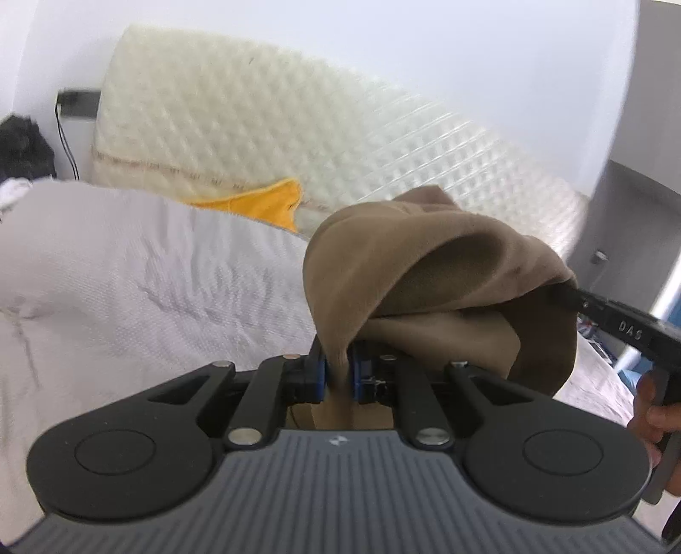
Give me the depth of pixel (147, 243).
About 51cm
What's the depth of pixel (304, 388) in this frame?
About 10cm
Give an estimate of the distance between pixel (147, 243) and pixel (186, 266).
About 9cm
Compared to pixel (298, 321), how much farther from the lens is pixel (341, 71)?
About 15cm
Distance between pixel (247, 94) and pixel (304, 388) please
About 79cm
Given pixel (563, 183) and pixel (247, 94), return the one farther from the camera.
Pixel (563, 183)
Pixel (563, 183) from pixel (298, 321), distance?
About 119cm
